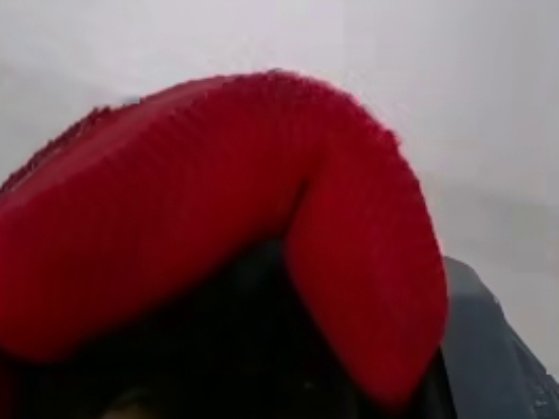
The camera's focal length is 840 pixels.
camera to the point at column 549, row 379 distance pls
0.065 m.
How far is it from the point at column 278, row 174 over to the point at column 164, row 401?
0.023 m.
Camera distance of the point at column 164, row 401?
0.070 m.
